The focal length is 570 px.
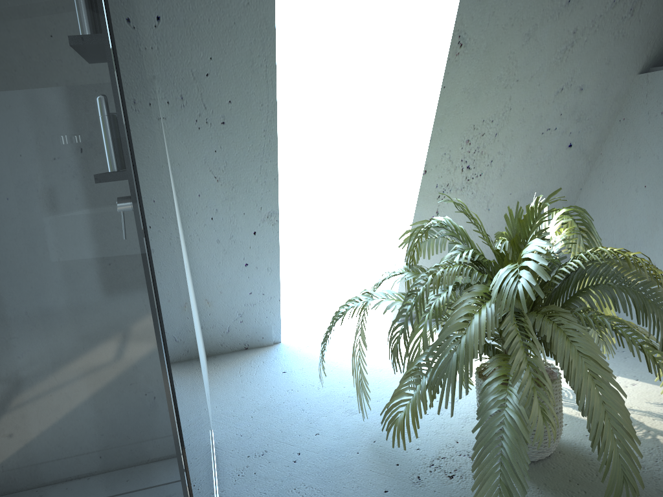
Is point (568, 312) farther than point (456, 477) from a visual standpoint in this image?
No

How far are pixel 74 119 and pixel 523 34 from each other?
1924 mm

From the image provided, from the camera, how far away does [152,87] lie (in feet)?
5.62

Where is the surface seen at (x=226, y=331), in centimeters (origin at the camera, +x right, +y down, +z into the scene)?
(-56, 44, 306)

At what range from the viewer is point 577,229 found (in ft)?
6.48

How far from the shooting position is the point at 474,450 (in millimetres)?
1392

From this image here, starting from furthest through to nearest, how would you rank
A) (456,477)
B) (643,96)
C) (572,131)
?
(572,131) → (643,96) → (456,477)

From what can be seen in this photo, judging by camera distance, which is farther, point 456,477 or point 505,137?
point 505,137

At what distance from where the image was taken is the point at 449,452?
197cm

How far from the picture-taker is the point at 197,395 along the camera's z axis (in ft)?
5.06

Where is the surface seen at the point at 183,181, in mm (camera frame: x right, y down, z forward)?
(-590, -267, 2291)

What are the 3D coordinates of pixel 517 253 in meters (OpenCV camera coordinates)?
(0.57, 0.01, 1.76)

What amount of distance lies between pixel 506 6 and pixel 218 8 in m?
1.04

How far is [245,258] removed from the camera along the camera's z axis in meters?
2.70

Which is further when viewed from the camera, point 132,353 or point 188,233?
point 188,233

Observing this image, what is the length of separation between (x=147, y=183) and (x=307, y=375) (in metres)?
1.92

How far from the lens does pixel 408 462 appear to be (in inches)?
76.3

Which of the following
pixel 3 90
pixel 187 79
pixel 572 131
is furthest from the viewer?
pixel 572 131

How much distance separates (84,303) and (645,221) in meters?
2.53

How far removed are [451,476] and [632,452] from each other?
22.8 inches

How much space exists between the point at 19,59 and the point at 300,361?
94.6 inches

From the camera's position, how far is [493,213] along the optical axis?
116 inches

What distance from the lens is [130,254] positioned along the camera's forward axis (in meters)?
0.83
